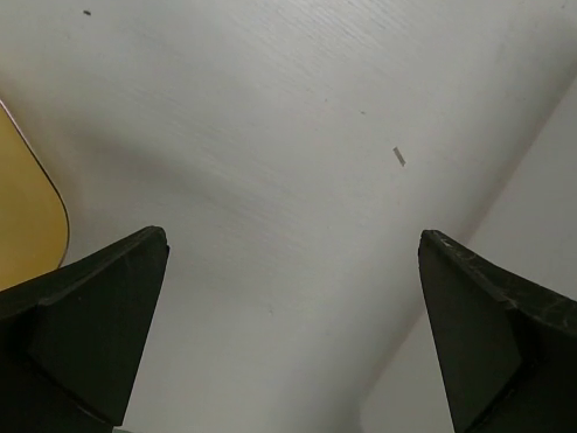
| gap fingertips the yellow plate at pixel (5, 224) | 0.21 m |
